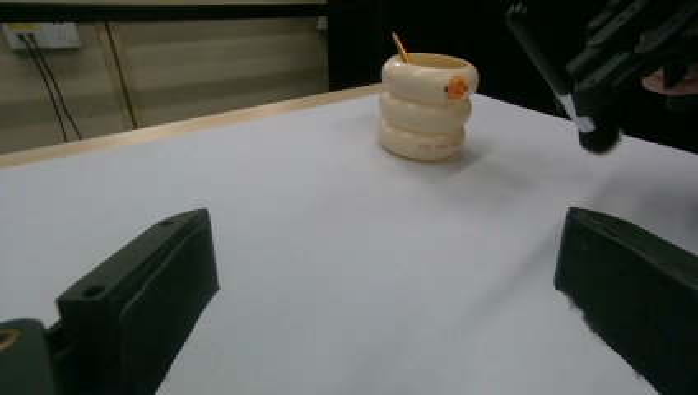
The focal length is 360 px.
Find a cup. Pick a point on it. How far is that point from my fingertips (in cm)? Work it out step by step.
Where the fingertips would meet: at (381, 218), depth ≈ 11.2 cm
Cup: at (430, 84), depth ≈ 34.3 cm
Ahead = object depth − fingertip depth = 34.3 − 11.2 = 23.1 cm
Right of the fingertips ≈ 6.9 cm
Down from the fingertips ≈ -11.5 cm
Total distance = √(ahead² + right² + down²) = √(23.1² + 6.9² + (-11.5)²) = 26.7 cm
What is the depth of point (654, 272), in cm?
6.4
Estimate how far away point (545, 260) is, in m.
0.263
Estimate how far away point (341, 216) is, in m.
0.295
